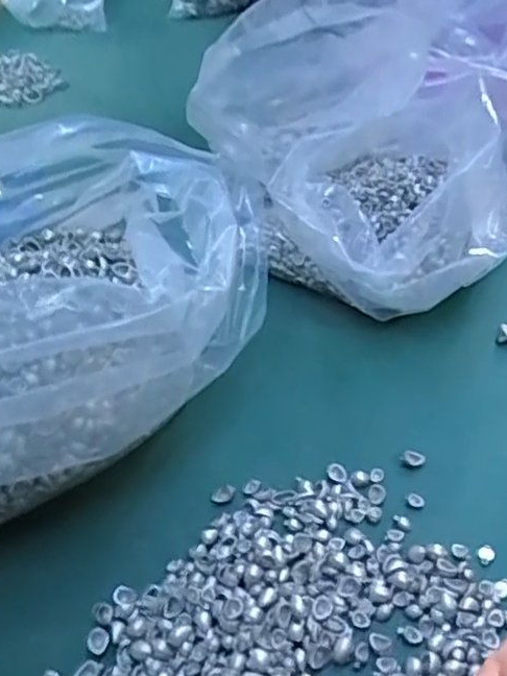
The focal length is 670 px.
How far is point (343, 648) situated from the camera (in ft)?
1.09

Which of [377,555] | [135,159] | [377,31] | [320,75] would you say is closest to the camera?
[377,555]

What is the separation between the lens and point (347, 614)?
0.35 m

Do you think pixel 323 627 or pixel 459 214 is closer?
pixel 323 627

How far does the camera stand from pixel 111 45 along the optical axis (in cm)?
112.5

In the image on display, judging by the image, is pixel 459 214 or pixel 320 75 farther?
pixel 320 75

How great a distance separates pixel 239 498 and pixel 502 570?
0.16m

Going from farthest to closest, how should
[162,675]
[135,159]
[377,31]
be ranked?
1. [377,31]
2. [135,159]
3. [162,675]

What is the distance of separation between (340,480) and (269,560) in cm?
7.0

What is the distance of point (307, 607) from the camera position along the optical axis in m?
0.35

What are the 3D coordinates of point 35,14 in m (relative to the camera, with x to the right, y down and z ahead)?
(-0.367, -0.548, 1.163)

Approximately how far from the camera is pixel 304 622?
1.119 ft

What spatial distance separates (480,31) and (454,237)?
0.29 m

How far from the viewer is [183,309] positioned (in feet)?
1.23

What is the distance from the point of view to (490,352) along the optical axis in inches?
18.95

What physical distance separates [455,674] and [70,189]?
0.37 metres

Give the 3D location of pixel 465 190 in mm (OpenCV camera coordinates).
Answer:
(147, -102, 461)

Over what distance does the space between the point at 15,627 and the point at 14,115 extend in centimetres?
72.7

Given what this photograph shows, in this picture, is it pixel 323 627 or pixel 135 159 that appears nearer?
pixel 323 627

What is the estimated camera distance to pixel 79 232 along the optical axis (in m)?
0.47

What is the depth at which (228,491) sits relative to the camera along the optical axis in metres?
0.41

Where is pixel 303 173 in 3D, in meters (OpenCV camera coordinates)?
(0.041, -0.135, 0.553)

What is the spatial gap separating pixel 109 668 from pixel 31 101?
79.5 cm
